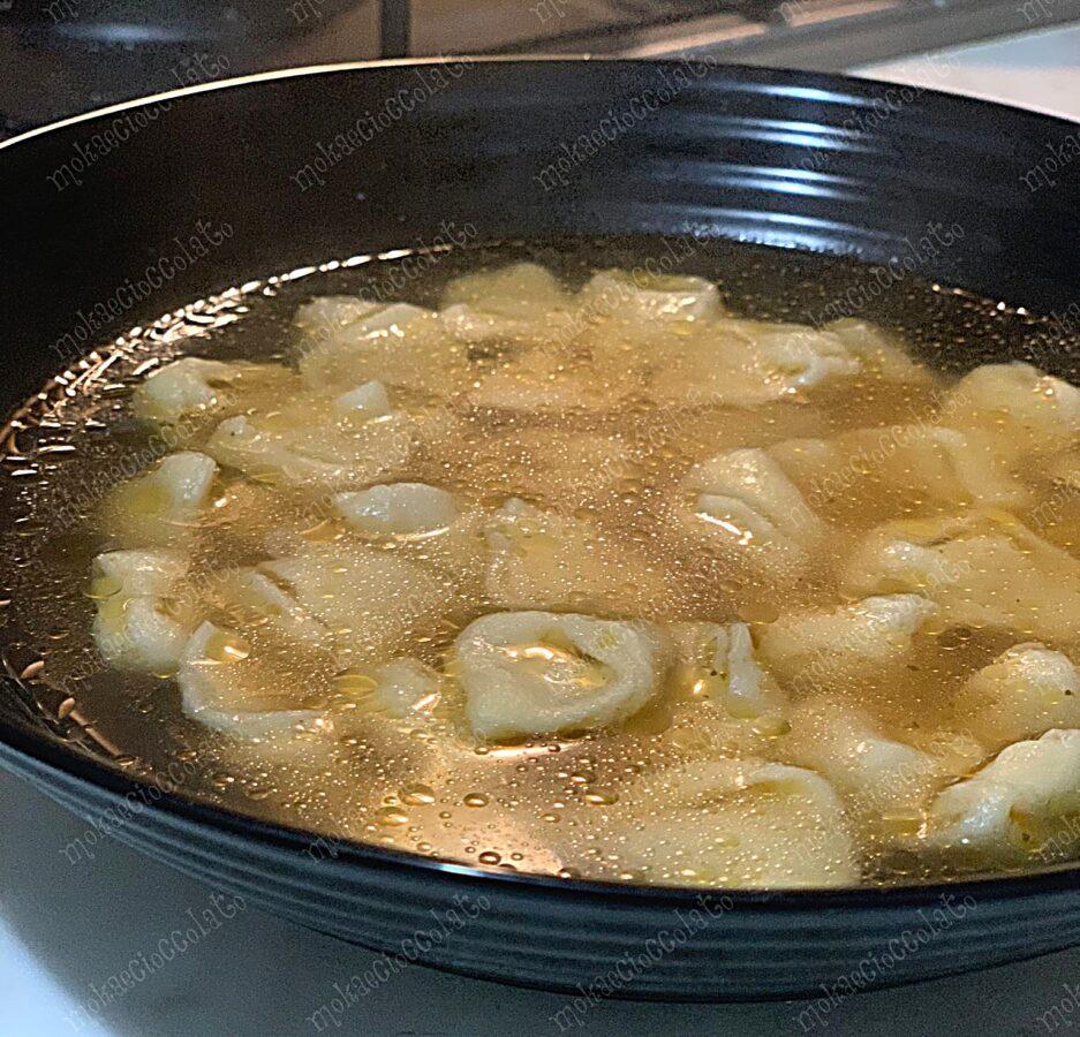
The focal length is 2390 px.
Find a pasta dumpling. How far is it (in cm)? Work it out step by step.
Location: (738, 829)
Opposite edges: (618, 819), (848, 833)
Size in pixels = sqrt((848 - 618)**2 + (833 - 819)**2) = 230 px
Actual size ~ 3.4 cm
Depth = focal length * actual size / size in pixels = 2390 * 3.4 / 230 = 35.3 cm
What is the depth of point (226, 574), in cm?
40.5
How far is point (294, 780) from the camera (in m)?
0.36
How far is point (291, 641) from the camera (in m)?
0.39
